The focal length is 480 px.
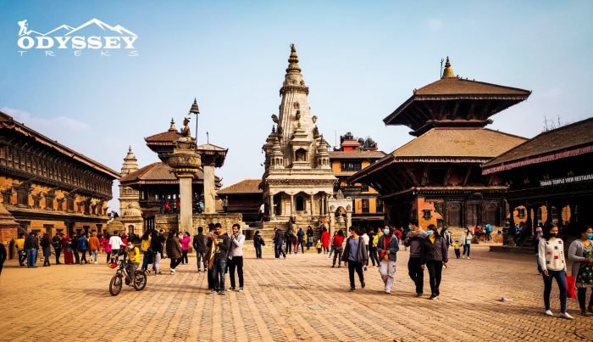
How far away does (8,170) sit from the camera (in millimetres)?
31328

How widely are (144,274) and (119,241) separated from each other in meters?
8.08

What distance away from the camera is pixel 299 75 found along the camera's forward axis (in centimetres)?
6019

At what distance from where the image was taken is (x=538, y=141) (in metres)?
26.9

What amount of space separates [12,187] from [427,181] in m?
29.7

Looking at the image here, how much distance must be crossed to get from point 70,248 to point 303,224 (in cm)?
2579

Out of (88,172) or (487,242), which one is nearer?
(487,242)

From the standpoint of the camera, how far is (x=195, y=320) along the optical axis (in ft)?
28.8

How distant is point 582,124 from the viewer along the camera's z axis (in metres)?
24.6

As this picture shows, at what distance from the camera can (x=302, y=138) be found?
57000mm

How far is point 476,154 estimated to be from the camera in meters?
36.9

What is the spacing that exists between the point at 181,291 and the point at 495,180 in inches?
1261

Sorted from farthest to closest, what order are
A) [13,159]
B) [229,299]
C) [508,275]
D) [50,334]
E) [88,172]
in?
1. [88,172]
2. [13,159]
3. [508,275]
4. [229,299]
5. [50,334]

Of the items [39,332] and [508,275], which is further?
[508,275]

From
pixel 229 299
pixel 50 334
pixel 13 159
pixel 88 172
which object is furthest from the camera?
pixel 88 172

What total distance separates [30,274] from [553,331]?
17.6 m

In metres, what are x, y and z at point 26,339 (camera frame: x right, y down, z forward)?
(-4.23, 2.65, 7.55)

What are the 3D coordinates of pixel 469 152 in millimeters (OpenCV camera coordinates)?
(13470, -1449, 37406)

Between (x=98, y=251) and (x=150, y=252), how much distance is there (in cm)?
2087

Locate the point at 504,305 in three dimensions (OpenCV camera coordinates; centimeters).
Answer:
(434, 281, 1005)

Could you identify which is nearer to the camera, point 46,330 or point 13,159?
point 46,330

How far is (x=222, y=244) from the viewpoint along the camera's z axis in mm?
12102

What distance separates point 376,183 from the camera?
5056 cm
